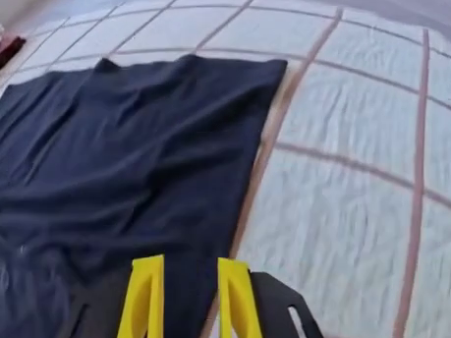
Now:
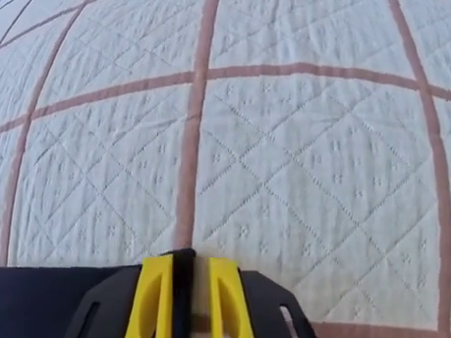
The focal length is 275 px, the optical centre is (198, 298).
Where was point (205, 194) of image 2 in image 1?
[252, 226]
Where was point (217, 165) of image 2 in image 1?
[265, 208]
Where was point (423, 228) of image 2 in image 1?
[391, 282]
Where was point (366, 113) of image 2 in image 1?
[371, 199]
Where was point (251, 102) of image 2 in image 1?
[297, 172]
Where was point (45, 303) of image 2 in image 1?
[111, 265]
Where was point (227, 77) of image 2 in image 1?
[286, 150]
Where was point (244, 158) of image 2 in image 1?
[283, 208]
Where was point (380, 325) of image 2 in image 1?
out of view
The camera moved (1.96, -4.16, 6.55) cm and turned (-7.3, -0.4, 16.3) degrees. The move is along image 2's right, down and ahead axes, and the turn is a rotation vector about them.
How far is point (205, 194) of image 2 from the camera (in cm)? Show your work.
In image 1: (252, 226)
Lens distortion: small
Corrected for the turn = (252, 226) rotated by (7.3, 0.4, -16.3) degrees = (228, 174)
Disparity in x = 228 − 205 = 23 px
Pixels from centre = 228 − 198 = 30 px
Depth = (focal length × move right − pixels from centre × move ahead) / disparity = (275 × 1.96 − 30 × 6.55) / 23 = (539 − 196.5) / 23 = 342.5 / 23 = 14.9 cm
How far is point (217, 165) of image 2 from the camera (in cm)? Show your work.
In image 1: (265, 208)
Lens distortion: too large to triangulate
Depth by eye ≈ 14.9 cm
